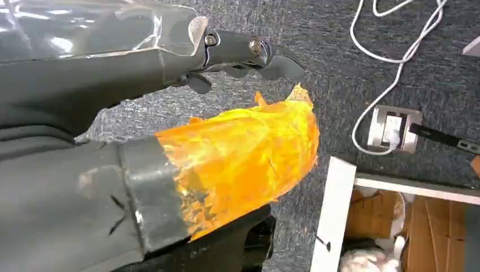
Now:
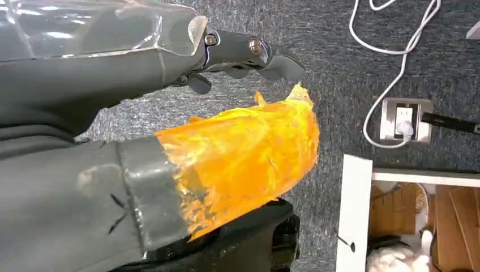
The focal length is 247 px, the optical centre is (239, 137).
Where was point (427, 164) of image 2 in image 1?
[409, 173]
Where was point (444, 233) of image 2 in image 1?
[416, 240]
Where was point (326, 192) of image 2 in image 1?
[310, 192]
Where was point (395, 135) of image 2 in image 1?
[382, 143]
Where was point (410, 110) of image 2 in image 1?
[400, 119]
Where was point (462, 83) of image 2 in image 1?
[452, 97]
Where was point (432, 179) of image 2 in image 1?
[412, 189]
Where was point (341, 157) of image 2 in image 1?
[328, 159]
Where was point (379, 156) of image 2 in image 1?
[364, 161]
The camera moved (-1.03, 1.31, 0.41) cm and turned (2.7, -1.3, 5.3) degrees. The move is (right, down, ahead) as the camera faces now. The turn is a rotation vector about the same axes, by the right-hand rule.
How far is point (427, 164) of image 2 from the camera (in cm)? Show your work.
Match in image 1: (409, 173)
Lens distortion: small
With the camera's turn undone = (409, 173) rotated by (-2.7, 1.3, -5.3) degrees = (422, 169)
Shift in x = 422 - 427 = -5 px, too small to triangulate
Estimated depth: about 59.2 cm
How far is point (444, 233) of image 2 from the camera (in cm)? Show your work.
Match in image 1: (416, 240)
Lens distortion: small
With the camera's turn undone = (416, 240) rotated by (-2.7, 1.3, -5.3) degrees = (438, 238)
Shift in x = 438 - 444 = -6 px, too small to triangulate
Estimated depth: about 52.6 cm
